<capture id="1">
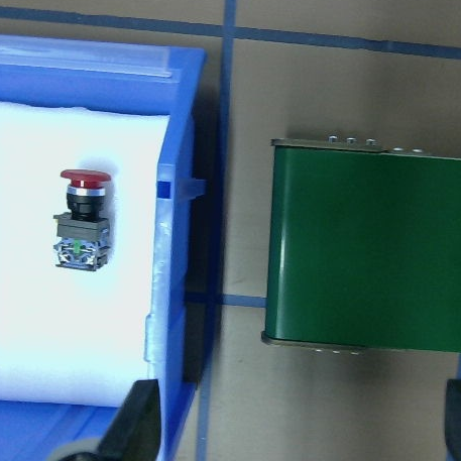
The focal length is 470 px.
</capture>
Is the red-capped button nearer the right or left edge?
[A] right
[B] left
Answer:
B
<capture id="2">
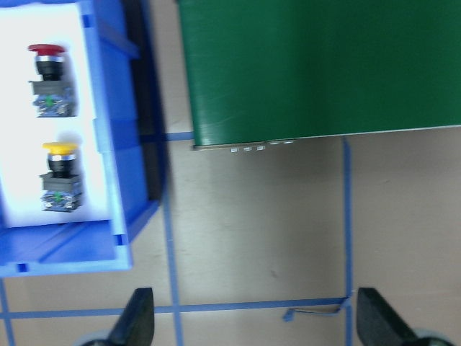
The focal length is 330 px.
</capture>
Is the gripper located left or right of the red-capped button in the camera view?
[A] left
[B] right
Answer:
B
